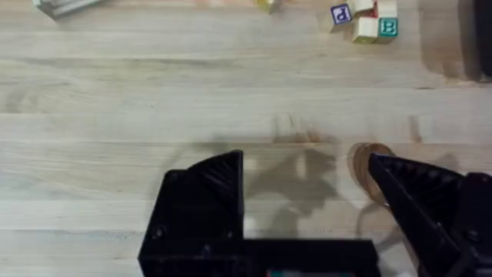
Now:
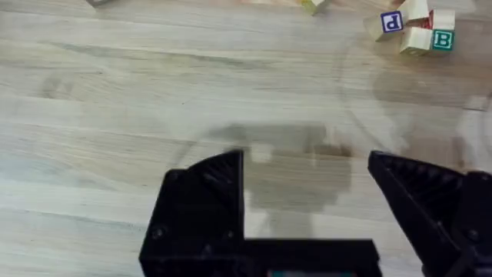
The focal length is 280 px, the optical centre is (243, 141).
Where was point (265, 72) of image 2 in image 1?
[229, 70]
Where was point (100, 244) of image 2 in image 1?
[78, 256]
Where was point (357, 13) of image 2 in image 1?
[310, 9]
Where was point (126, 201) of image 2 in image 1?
[102, 208]
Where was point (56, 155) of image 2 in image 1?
[25, 170]
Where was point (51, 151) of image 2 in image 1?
[20, 167]
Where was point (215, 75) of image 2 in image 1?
[181, 77]
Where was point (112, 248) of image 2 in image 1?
[91, 258]
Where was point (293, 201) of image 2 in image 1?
[268, 191]
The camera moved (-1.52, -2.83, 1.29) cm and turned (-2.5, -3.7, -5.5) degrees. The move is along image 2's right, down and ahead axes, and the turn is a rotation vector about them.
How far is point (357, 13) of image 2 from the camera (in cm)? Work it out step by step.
Match in image 1: (310, 9)
Lens distortion: small
Corrected for the turn = (310, 9) rotated by (2.5, 3.7, 5.5) degrees = (345, -1)
Disparity in y = -1 - 13 = -14 px
Pixels from centre = -1 - 141 = -142 px
Depth = (focal length * move down - pixels from centre * move ahead) / disparity = (280 * (-2.83) - (-142) * 1.29) / (-14) = (-792.4 - (-183.18)) / (-14) = -609.22 / (-14) = 43.5 cm
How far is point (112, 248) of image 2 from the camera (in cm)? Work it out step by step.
Match in image 1: (91, 258)
Lens distortion: small
Corrected for the turn = (91, 258) rotated by (2.5, 3.7, 5.5) degrees = (106, 227)
Disparity in y = 227 - 248 = -21 px
Pixels from centre = 227 - 141 = 86 px
Depth = (focal length * move down - pixels from centre * move ahead) / disparity = (280 * (-2.83) - 86 * 1.29) / (-21) = (-792.4 - 110.94) / (-21) = -903.34 / (-21) = 43.0 cm
